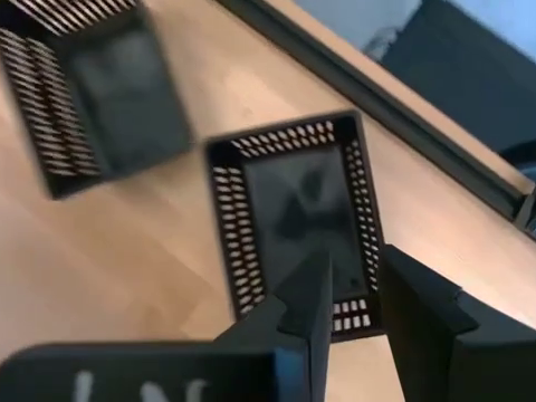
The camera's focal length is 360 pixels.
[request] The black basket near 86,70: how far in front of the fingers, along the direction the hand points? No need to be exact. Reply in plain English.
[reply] The remaining forward travel before the fingers are even with the black basket near 86,70 is 23 cm.
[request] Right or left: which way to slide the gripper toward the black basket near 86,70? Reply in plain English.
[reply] To reach the black basket near 86,70, the hand has to go left.
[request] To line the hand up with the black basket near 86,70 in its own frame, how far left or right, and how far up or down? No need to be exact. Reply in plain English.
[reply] The alignment correction needed for the black basket near 86,70 in the tool frame is 22 cm left and 5 cm up.
